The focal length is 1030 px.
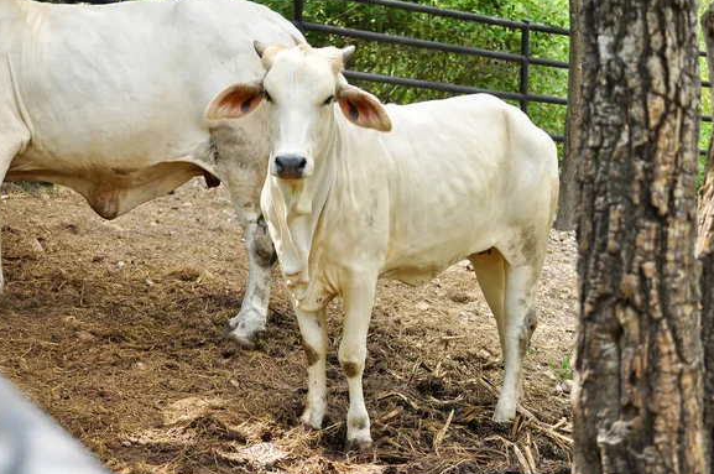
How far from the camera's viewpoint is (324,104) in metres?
4.74

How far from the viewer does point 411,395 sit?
587 cm

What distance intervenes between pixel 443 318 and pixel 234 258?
172 cm

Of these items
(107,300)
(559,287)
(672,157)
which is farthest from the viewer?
(559,287)

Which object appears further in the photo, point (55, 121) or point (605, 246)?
point (55, 121)

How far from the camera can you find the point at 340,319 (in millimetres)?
6965

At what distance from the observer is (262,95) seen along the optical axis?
496cm

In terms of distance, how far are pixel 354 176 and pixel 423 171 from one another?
53 centimetres

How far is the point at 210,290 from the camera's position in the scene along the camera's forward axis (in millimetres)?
7216

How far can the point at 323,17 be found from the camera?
36.3ft

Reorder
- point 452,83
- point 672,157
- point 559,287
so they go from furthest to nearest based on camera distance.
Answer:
point 452,83 > point 559,287 > point 672,157

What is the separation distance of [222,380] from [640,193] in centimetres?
343

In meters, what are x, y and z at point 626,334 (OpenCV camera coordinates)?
(0.78, 0.28, 2.97)

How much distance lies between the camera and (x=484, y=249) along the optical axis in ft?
18.9

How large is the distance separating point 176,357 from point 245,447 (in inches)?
52.5

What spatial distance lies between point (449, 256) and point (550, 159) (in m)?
0.89

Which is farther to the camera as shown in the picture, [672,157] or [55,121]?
[55,121]

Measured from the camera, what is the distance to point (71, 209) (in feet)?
27.9

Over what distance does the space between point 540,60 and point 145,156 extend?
579cm

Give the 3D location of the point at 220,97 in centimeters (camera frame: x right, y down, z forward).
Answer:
(-66, -68, 501)

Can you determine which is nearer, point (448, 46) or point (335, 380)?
point (335, 380)

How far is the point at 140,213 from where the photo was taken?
874 cm

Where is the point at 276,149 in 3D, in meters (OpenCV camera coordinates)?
(-0.36, -0.39, 4.57)
